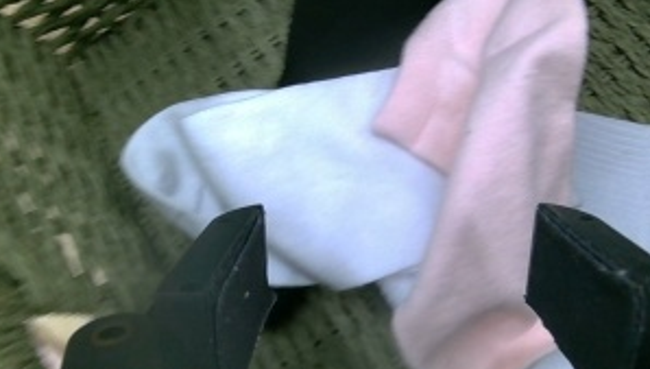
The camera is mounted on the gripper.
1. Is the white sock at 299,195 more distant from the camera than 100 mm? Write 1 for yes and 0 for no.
1
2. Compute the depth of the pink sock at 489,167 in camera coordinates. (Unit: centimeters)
14.3
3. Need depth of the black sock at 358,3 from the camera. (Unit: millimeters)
206
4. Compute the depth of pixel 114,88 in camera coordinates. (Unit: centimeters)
24.8
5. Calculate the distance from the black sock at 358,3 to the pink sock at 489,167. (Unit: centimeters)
10.2
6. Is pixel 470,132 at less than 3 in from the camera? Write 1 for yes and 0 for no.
0
